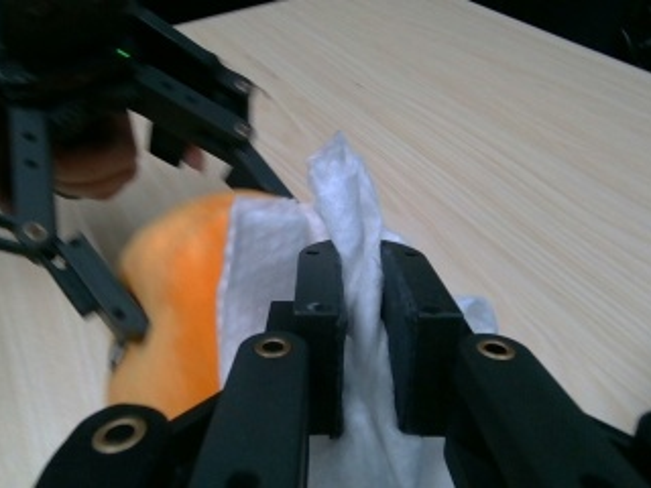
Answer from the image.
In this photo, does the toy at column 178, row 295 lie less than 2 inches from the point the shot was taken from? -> nope
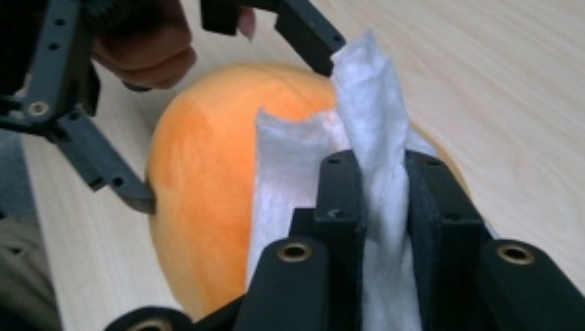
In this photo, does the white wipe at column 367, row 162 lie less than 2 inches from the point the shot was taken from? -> nope
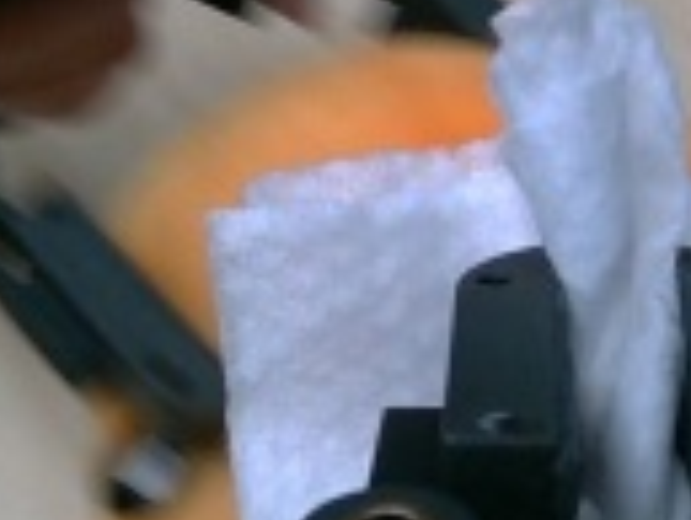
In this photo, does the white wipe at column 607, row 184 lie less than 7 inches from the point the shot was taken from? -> yep
